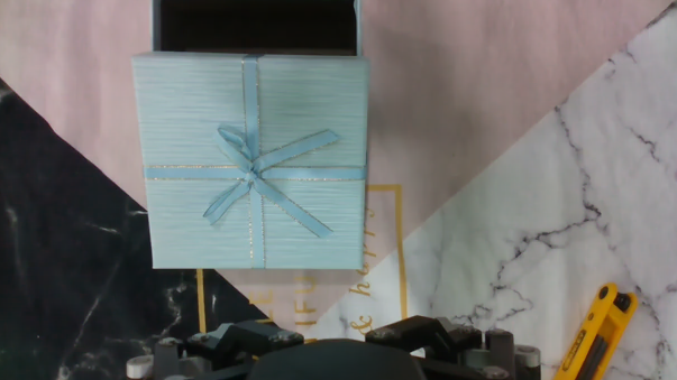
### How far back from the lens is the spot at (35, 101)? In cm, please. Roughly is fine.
42 centimetres

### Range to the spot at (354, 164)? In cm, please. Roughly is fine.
34 centimetres

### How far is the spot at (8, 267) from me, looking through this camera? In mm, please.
423 millimetres

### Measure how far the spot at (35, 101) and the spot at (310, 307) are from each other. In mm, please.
284 millimetres

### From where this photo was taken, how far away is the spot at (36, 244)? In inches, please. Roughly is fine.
17 inches

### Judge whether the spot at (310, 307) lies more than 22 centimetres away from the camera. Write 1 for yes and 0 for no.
1

